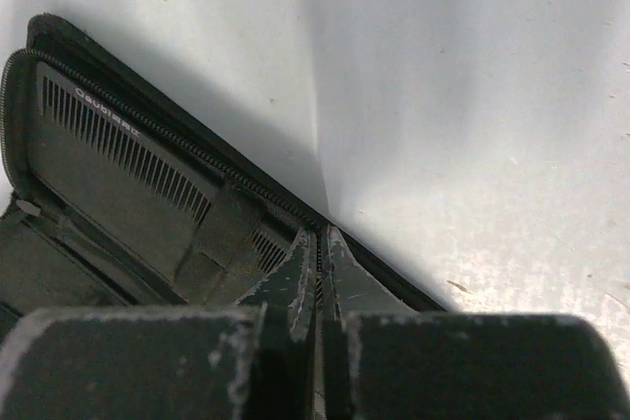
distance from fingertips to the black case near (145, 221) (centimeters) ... 8.8
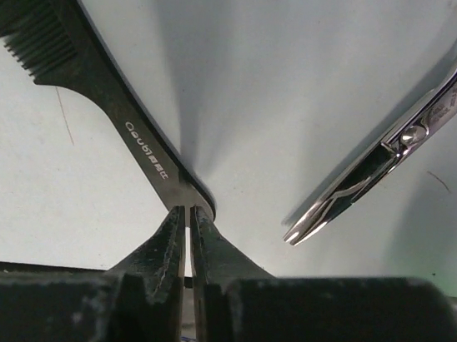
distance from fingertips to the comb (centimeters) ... 9.6
